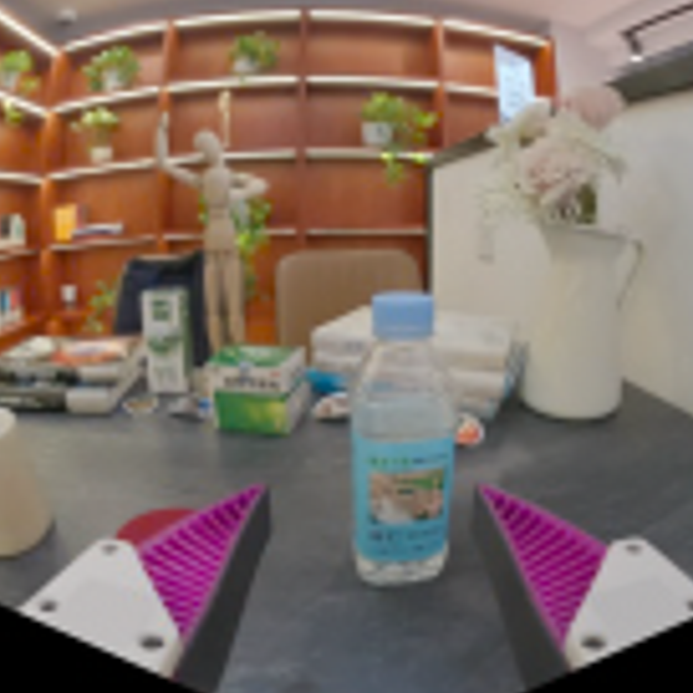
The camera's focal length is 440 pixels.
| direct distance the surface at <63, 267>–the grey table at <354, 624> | 285.5 centimeters. |
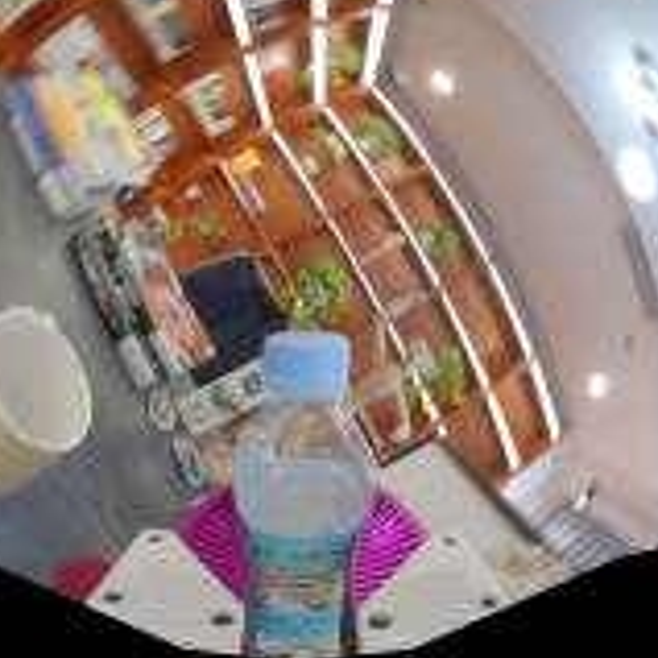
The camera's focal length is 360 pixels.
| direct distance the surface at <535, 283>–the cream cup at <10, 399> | 293.3 centimeters. |
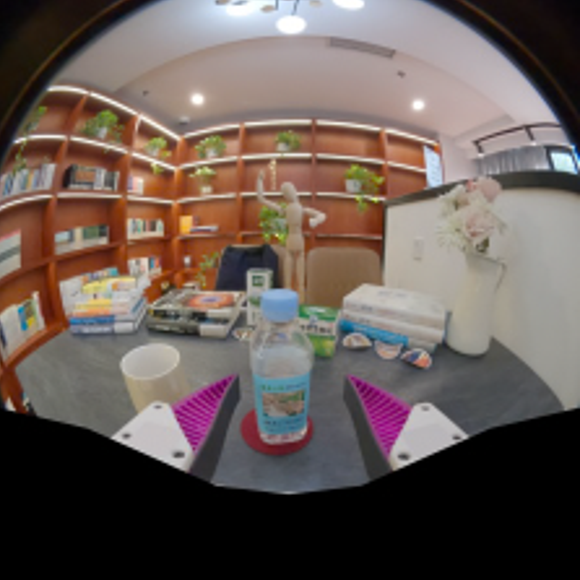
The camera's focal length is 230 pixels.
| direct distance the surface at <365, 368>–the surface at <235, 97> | 274.6 centimeters. |
